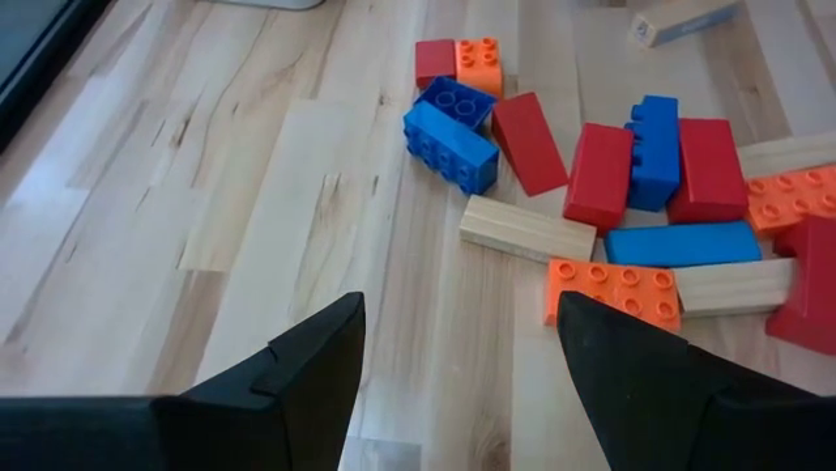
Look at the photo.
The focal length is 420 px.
- Would the orange brick at [634, 288] sit on the left once the photo is rotated through 180 degrees?
- yes
- If you had to nudge the long blue block at [689, 244] into the gripper's reach, which direction, right or left, in the camera frame would you nudge it?
- left
- From the viewpoint of someone facing the lens, which side is the red block at [517, 124] on when compared to the long blue block at [689, 244], left or right?
- right
- Sweeping left in the camera image, does the gripper travel away from or toward the orange brick at [634, 288]?
- away from
